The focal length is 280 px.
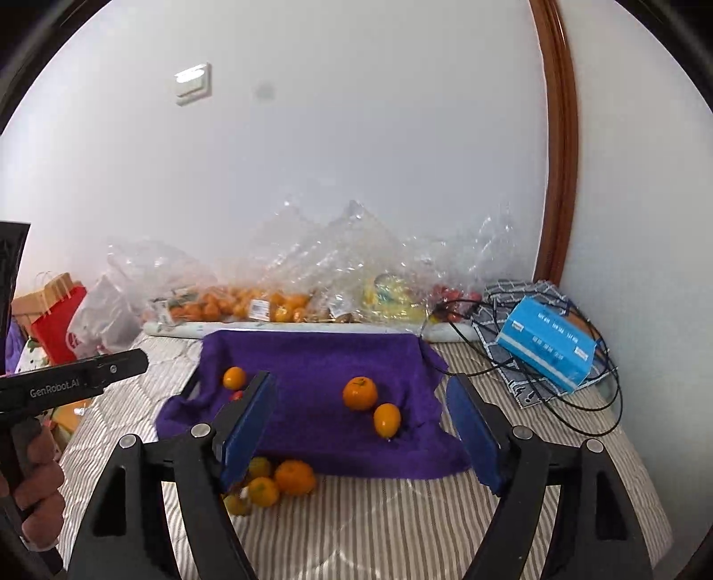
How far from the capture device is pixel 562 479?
0.188 ft

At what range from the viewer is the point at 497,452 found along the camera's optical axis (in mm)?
67

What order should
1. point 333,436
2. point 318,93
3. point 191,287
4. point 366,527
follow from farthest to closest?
1. point 191,287
2. point 318,93
3. point 333,436
4. point 366,527

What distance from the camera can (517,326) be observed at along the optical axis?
13.79 inches

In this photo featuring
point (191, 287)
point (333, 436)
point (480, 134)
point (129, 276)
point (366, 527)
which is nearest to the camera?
point (366, 527)

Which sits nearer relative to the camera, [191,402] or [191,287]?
[191,402]

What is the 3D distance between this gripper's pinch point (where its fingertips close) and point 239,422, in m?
0.065

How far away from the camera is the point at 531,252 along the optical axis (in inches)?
22.52

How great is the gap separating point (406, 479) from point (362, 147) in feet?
1.735

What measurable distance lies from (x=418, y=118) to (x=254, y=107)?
1.048 feet

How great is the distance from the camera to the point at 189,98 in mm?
369

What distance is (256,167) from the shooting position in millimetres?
466

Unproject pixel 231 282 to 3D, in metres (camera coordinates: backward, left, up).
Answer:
(-0.540, 0.277, 0.045)

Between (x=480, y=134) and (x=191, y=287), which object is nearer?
(x=480, y=134)

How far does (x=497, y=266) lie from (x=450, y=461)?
453mm

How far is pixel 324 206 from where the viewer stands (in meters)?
0.512

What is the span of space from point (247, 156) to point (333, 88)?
0.700 feet

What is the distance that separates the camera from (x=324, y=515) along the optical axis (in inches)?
8.52

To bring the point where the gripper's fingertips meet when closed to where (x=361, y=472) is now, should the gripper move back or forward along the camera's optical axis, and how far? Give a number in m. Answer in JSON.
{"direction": "forward", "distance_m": 0.123}

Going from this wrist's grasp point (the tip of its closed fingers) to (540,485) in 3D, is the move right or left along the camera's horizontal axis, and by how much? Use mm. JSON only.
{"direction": "right", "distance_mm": 47}

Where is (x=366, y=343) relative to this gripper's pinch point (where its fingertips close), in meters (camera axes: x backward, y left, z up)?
(-0.290, -0.005, -0.025)

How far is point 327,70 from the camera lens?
378 millimetres

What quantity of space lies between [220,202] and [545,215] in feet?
2.393

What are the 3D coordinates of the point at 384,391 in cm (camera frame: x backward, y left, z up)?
(-35.7, -3.1, -11.9)

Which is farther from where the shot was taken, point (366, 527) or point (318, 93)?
point (318, 93)

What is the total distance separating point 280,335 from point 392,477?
275mm

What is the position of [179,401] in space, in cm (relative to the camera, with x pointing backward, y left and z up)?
(-29.2, 24.3, -13.1)
